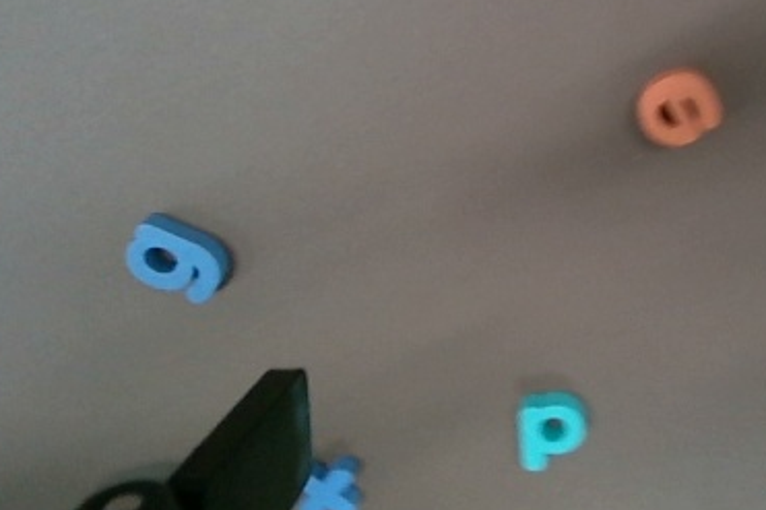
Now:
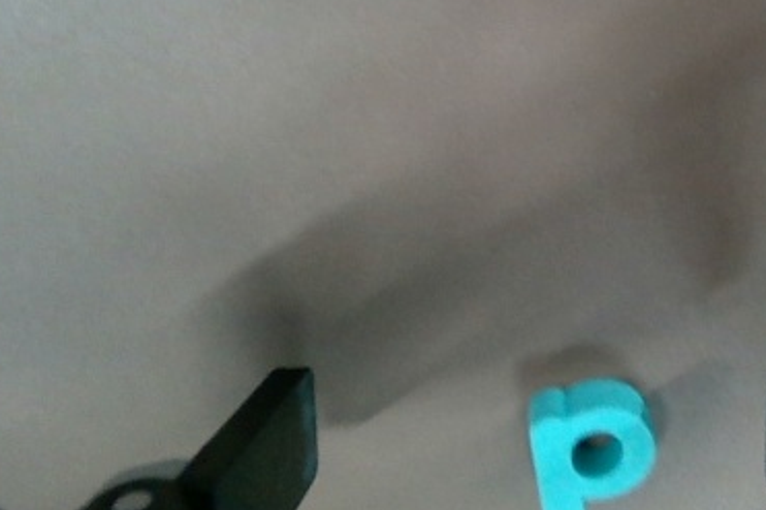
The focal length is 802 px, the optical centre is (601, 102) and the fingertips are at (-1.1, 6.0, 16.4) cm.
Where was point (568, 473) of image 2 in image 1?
[537, 438]
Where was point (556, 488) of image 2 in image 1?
[530, 446]
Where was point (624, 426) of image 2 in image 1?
[569, 415]
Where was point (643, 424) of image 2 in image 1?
[579, 415]
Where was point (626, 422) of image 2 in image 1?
[570, 413]
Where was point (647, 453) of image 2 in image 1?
[582, 430]
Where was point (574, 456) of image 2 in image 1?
[540, 429]
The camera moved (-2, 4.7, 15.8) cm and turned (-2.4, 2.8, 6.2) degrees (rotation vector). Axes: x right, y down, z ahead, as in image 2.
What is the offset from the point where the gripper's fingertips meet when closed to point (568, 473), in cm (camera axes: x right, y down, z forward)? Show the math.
In image 1: (537, 438)
Lens distortion: small
Without the rotation = (537, 438) rotated by (2.4, -2.8, -6.2) degrees = (533, 407)
Parallax in y = 407 - 473 = -66 px
Pixels from centre = 407 - 102 = 305 px
Depth = (focal length × move down - pixels from centre × move ahead) / parallax = (802 × 4.7 - 305 × 15.8) / (-66) = (3769.4 - 4819) / (-66) = -1049.6 / (-66) = 15.9 cm
Right of the camera = (x - centre x) × depth / focal length = (568 - 601) × 15.9 / 802 = -0.7 cm
Down from the camera = (y - centre y) × depth / focal length = (473 - 102) × 15.9 / 802 = 7.4 cm
Offset = (right, down, depth) - fingertips = (-0.7, 7.4, 15.9) - (-1.1, 6.0, 16.4) = (0.4, 1.4, -0.5) cm
Between the fingers? maybe
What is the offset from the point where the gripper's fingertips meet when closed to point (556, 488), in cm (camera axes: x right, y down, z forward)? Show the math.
In image 1: (530, 446)
Lens distortion: small
Without the rotation = (530, 446) rotated by (2.4, -2.8, -6.2) degrees = (527, 416)
Parallax in y = 416 - 488 = -72 px
Pixels from centre = 416 - 102 = 314 px
Depth = (focal length × move down - pixels from centre × move ahead) / parallax = (802 × 4.7 - 314 × 15.8) / (-72) = (3769.4 - 4961.2) / (-72) = -1191.8 / (-72) = 16.6 cm
Right of the camera = (x - centre x) × depth / focal length = (556 - 601) × 16.6 / 802 = -0.9 cm
Down from the camera = (y - centre y) × depth / focal length = (488 - 102) × 16.6 / 802 = 8.0 cm
Offset = (right, down, depth) - fingertips = (-0.9, 8.0, 16.6) - (-1.1, 6.0, 16.4) = (0.2, 2.0, 0.2) cm
Between the fingers? no
